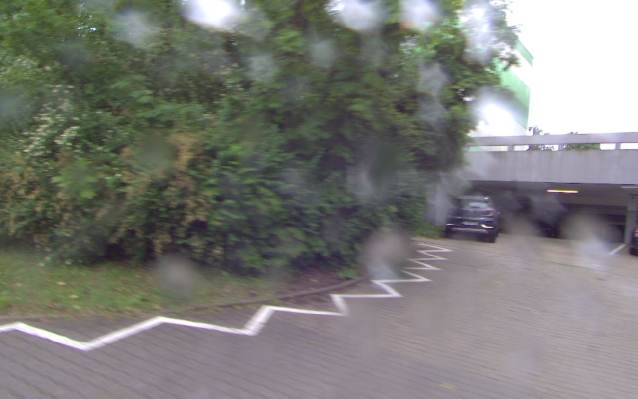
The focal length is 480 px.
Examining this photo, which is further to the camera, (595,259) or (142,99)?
(595,259)

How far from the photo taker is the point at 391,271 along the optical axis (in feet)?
30.0

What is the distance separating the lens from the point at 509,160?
20693 millimetres

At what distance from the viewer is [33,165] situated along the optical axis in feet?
22.6

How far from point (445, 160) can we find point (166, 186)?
7.61 metres

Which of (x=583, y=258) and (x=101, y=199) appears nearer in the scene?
(x=101, y=199)

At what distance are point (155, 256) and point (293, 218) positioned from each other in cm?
203

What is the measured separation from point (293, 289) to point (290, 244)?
772 millimetres

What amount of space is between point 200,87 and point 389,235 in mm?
4287

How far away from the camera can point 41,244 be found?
278 inches

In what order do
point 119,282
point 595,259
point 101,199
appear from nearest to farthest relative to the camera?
point 119,282
point 101,199
point 595,259

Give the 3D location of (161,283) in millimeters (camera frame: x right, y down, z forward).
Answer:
(-2081, 1079, 6471)

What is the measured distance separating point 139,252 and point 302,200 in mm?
2493

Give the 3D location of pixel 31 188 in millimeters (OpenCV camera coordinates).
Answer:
(-4089, -142, 7109)

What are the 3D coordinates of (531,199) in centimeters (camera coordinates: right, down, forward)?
(1319, -1, 2945)

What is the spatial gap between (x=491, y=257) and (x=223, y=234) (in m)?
7.77

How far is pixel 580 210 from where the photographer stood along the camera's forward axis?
34.3 metres

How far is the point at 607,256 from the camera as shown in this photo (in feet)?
50.5

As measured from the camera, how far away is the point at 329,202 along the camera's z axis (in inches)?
291

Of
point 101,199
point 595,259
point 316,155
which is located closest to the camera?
point 101,199

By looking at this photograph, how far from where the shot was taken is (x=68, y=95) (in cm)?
832

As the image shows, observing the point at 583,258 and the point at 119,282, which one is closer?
the point at 119,282

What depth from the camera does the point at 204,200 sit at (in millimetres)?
6336
